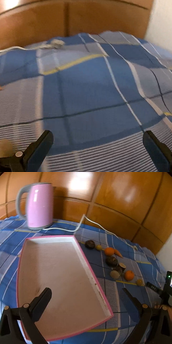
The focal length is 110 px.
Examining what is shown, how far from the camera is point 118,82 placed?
0.18m

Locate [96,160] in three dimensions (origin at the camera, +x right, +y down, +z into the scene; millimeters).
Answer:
(10, 79, 96)

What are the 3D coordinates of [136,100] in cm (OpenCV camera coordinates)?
(8.1, 2.2, 15.9)

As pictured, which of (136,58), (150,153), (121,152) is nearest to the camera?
(150,153)

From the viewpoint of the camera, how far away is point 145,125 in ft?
0.41

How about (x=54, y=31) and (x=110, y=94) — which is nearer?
(x=110, y=94)

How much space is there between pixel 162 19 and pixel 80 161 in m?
0.56

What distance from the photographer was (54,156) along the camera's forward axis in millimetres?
98

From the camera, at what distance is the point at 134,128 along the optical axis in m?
0.12

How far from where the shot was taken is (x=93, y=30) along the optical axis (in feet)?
1.31

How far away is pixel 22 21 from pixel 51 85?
1.018 ft

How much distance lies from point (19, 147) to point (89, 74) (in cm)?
16.0

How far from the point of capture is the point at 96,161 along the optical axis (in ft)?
0.31

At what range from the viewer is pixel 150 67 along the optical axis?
0.24 meters

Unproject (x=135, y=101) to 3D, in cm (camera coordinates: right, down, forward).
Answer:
(7.8, 2.3, 15.8)

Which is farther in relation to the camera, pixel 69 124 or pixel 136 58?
pixel 136 58

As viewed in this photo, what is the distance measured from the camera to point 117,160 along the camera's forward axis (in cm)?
9.5

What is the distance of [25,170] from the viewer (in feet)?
0.16

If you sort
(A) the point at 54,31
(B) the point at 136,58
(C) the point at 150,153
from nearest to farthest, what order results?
(C) the point at 150,153
(B) the point at 136,58
(A) the point at 54,31

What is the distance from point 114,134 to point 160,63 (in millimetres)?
272

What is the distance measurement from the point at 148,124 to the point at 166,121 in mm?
28

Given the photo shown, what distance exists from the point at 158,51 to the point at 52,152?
418 millimetres
